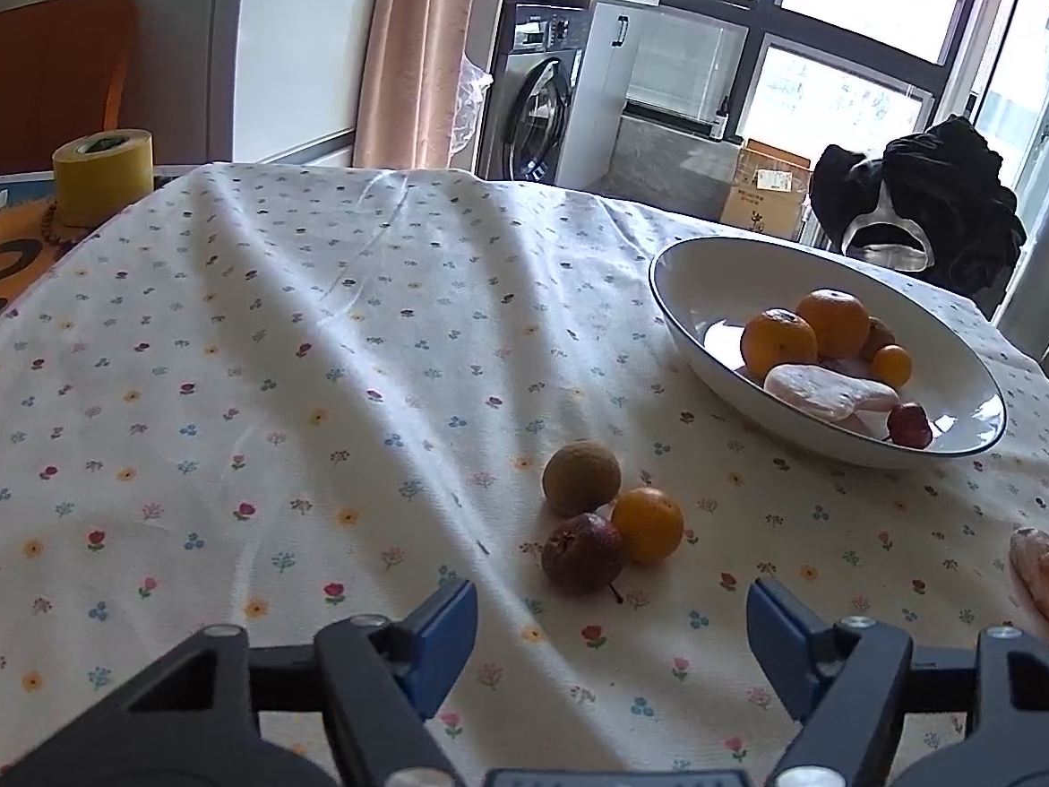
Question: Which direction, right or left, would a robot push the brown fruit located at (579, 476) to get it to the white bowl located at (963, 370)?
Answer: Right.

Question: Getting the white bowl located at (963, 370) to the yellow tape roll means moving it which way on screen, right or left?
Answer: Left.

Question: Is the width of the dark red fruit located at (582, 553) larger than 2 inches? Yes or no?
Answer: No.

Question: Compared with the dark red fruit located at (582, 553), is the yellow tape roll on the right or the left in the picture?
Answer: Left.

